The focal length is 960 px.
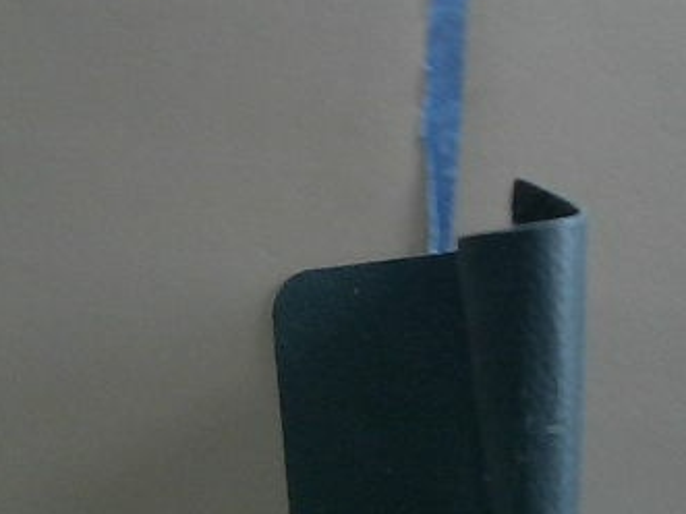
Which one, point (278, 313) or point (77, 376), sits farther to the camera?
point (77, 376)

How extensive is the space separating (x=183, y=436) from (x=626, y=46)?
0.475 ft

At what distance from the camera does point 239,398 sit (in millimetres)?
244

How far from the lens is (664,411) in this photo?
21.0 cm

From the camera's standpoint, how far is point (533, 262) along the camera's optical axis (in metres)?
0.16

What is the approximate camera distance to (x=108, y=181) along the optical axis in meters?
0.26

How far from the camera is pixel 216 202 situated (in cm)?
25.0

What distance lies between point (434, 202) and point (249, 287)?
0.05 meters

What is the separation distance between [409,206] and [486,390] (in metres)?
0.07

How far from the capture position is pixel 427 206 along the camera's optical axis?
0.754ft

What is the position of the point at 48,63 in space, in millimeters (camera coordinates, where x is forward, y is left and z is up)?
(269, 79, 53)

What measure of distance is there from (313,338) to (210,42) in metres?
0.09

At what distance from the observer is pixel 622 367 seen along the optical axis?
214 millimetres

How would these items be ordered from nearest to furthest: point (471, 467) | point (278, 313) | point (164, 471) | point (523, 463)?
1. point (523, 463)
2. point (471, 467)
3. point (278, 313)
4. point (164, 471)

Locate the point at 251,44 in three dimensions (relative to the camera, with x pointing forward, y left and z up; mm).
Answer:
(248, 23, 54)

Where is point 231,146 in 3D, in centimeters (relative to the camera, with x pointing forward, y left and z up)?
(24.9, 2.8, 2.8)

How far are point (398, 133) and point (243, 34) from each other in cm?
5.0

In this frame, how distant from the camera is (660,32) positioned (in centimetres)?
21.2

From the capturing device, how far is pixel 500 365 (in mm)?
163

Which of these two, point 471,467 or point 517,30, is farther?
point 517,30

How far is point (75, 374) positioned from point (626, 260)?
145 mm

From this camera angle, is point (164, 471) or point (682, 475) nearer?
point (682, 475)

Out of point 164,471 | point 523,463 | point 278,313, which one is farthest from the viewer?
point 164,471
